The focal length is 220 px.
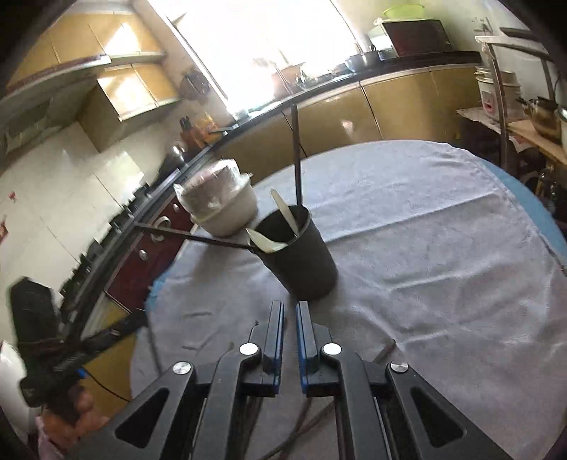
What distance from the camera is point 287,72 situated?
1.142 meters

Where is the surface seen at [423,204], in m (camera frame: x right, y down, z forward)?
(0.212, -0.071, 0.287)

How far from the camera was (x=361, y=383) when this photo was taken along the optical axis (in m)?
0.060

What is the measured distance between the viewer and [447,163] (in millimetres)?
315

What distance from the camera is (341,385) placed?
0.205 ft

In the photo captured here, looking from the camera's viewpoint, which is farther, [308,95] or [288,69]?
[288,69]

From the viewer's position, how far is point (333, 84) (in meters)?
0.806

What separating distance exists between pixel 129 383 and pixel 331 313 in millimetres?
554

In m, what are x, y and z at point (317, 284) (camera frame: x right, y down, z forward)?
(0.037, 0.042, 0.260)

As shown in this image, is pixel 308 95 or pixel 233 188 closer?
pixel 233 188

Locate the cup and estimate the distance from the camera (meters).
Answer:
(299, 253), 0.226 meters

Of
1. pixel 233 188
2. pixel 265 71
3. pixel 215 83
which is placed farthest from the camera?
pixel 215 83

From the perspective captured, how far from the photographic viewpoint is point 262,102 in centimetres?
139.3

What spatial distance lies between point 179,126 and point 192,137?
0.233m

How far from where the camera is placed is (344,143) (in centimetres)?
101.2

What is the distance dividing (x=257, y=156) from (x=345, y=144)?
0.477 m

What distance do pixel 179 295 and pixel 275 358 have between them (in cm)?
45.2

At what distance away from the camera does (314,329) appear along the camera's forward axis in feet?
0.324
